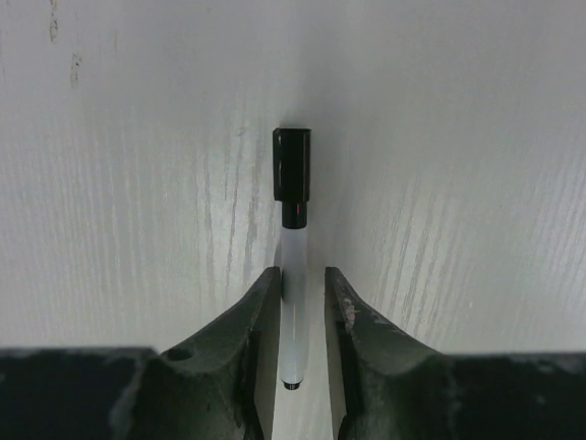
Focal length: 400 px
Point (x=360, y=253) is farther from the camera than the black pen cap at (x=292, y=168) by 2.7 cm.
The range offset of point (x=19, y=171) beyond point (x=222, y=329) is 6.0 cm.
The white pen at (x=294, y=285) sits 13.9 cm from the camera.
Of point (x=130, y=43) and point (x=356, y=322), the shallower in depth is point (x=356, y=322).
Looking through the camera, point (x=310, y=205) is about 14.3 cm away.
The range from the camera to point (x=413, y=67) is 12.5 cm.
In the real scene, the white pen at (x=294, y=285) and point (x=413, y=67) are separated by 8.2 cm, point to point.
